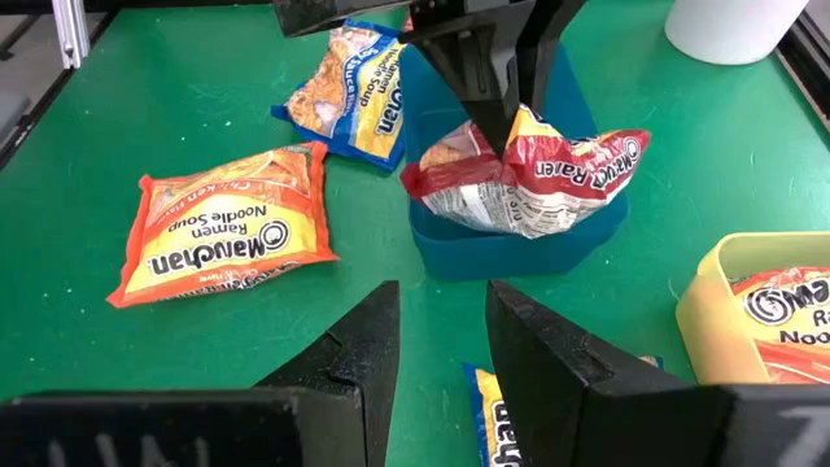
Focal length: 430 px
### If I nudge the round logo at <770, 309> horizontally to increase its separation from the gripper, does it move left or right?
right

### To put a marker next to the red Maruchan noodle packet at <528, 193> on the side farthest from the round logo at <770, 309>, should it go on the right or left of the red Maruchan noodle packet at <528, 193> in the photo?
left

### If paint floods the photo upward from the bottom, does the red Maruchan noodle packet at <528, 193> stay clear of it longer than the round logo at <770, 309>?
yes

